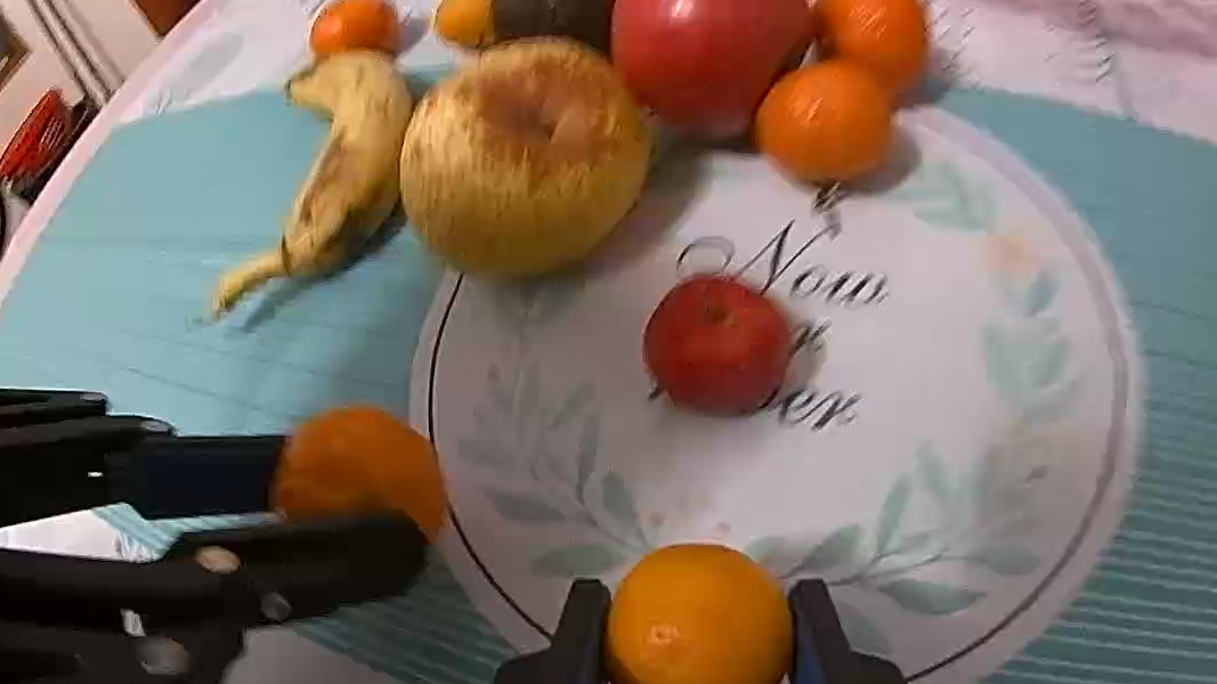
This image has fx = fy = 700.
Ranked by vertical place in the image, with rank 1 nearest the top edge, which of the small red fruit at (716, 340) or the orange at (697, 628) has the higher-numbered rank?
The orange
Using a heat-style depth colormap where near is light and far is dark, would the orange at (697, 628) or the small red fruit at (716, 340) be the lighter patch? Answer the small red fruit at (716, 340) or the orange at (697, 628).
The orange
